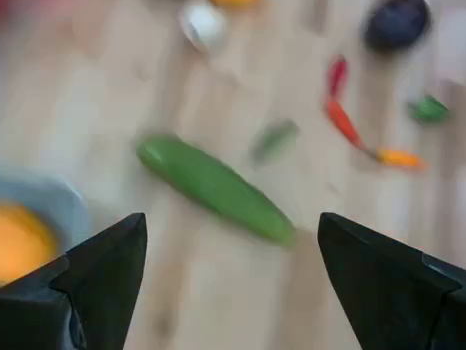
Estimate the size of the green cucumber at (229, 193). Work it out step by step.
True size ≈ 15.9 cm
Edges: (141, 143), (294, 230)
Apparent size = sqrt((294 - 141)^2 + (230 - 143)^2) = 176 px
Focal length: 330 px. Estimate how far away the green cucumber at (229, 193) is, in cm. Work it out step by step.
Depth = focal length * true size / apparent size = 330 * 15.9 / 176 = 29.8 cm
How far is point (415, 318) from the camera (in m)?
0.065
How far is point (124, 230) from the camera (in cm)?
9.0
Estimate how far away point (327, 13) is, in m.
0.382
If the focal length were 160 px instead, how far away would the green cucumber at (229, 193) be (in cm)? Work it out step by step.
Depth = focal length * true size / apparent size = 160 * 15.9 / 176 = 14.5 cm
